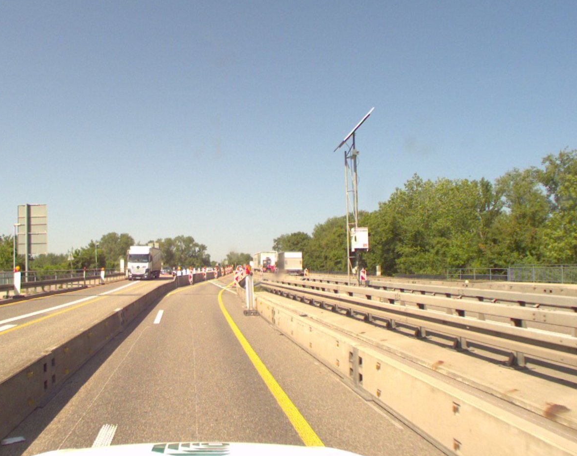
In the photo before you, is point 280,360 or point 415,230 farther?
point 415,230

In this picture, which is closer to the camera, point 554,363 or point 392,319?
point 554,363

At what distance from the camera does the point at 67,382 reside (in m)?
5.69

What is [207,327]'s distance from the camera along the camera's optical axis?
11361 millimetres

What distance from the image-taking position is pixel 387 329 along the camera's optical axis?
10.7m

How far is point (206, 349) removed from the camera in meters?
8.40

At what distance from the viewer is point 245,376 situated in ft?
20.8

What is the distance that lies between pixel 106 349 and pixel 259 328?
13.7 feet

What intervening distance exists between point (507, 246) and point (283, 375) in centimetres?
3910

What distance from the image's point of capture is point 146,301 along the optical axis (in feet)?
54.6

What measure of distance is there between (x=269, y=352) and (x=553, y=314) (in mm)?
5569

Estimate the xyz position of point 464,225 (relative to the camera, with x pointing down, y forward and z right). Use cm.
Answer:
(-4, 5862, 1872)

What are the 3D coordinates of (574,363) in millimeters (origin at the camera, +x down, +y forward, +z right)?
(1443, 5800, 2953)

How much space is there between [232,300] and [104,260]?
5077 cm

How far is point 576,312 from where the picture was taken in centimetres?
914

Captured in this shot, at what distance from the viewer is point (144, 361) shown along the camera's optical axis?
718cm

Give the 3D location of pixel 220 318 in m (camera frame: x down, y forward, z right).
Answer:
(2.57, 13.52, -1.99)

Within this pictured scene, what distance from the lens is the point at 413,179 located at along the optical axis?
2463 inches

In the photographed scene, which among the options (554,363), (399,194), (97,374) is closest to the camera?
(97,374)

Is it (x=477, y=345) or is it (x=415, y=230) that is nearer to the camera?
(x=477, y=345)

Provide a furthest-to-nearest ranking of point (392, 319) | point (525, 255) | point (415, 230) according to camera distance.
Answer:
point (415, 230) → point (525, 255) → point (392, 319)

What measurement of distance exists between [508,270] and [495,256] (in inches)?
58.3

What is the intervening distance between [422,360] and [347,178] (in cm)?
1113
